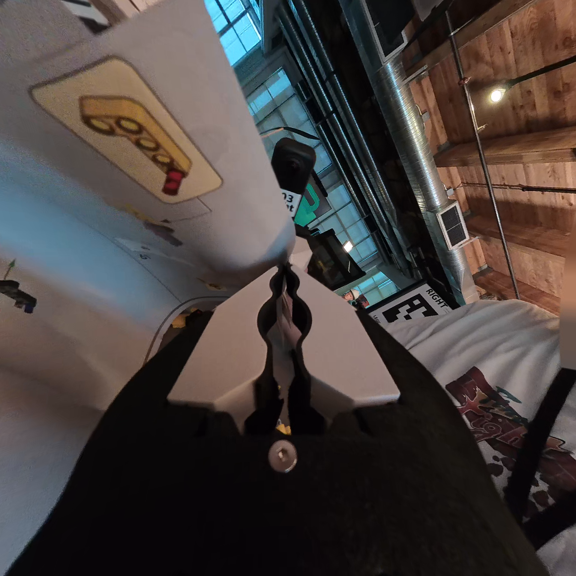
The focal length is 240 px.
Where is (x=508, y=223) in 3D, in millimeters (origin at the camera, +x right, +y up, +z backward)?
(3328, 966, -3645)

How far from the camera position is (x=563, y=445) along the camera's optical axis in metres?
0.25

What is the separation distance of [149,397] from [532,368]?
430 millimetres

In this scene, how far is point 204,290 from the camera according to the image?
0.615 feet

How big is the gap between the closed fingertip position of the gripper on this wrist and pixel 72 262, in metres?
0.15

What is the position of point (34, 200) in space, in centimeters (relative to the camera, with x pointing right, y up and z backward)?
(-12.5, 4.3, -11.9)

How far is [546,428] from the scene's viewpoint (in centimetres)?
25.9

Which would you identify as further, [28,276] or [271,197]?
[28,276]

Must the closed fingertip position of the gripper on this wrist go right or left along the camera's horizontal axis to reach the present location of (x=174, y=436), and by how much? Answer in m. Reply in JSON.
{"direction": "left", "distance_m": 0.027}

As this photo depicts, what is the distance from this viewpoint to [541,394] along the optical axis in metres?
0.28

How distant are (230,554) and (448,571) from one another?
0.03m

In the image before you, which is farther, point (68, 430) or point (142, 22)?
point (68, 430)

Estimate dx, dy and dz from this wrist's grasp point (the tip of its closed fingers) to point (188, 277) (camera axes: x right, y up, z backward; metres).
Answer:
(-0.069, -0.007, -0.015)

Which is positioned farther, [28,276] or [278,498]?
[28,276]

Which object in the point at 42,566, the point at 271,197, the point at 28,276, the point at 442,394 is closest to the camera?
the point at 42,566

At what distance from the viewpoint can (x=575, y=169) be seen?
96.25 inches

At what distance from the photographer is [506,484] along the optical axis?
0.25 metres

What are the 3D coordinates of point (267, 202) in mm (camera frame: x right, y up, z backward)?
(-9, 38, -107)

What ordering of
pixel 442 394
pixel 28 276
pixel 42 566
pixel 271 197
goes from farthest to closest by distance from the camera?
1. pixel 28 276
2. pixel 271 197
3. pixel 442 394
4. pixel 42 566

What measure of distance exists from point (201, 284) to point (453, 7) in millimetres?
4276

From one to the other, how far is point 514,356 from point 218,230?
42.1cm

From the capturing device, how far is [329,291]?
4.22 inches

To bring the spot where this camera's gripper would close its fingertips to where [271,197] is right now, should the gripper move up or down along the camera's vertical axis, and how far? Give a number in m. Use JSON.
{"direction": "up", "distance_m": 0.026}

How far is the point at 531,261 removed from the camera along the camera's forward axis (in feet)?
11.76

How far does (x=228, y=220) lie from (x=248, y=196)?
1.4 cm

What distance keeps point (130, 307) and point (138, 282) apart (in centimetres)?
2.6

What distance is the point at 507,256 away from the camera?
9.750 ft
